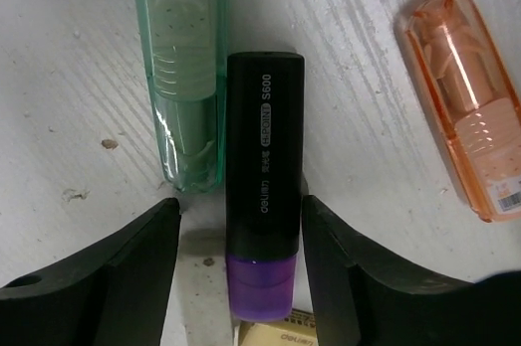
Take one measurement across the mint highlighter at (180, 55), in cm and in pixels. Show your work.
Real size ≈ 2.4 cm
Opposite edges: (143, 55), (226, 55)
Size in pixels = 226 − 143 = 83 px
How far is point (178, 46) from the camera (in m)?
0.113
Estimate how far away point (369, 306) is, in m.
0.060
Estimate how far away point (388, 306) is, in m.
0.049
